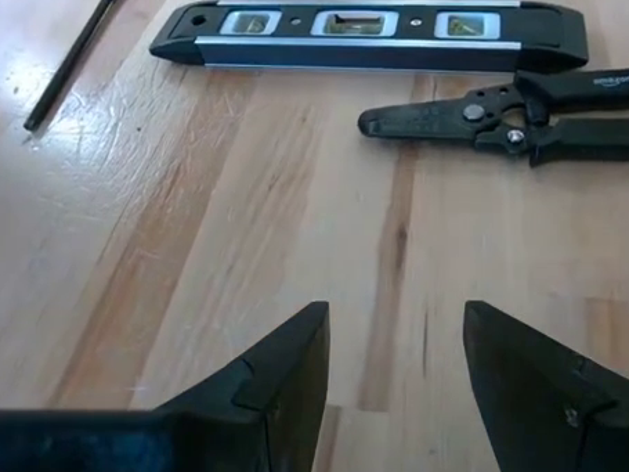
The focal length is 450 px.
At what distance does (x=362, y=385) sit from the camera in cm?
14.5

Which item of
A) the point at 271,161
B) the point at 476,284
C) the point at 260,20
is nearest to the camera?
the point at 476,284

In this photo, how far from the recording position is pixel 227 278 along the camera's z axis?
0.584 feet

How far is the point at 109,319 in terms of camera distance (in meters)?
0.178

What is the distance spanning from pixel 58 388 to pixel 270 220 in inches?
3.80

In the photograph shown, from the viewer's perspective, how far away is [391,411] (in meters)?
0.139

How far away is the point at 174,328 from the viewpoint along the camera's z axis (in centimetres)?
17.0

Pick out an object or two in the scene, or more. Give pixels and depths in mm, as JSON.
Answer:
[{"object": "black-handled pliers", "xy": [608, 139], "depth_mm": 170}, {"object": "black-yellow level", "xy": [367, 32], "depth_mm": 230}]

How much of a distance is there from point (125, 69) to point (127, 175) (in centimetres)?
8.6

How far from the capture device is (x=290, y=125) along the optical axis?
0.723 feet

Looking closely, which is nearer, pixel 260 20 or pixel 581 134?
pixel 581 134

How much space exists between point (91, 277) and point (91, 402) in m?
0.052

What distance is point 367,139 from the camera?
0.676 ft

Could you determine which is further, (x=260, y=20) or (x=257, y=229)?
(x=260, y=20)

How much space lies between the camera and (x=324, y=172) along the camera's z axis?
0.199 meters

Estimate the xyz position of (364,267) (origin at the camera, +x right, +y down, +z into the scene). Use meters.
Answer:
(0.019, 0.012, 0.169)

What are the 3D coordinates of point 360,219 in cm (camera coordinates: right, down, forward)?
(1.9, -0.7, 18.2)

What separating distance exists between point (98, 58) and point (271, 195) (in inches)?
6.45
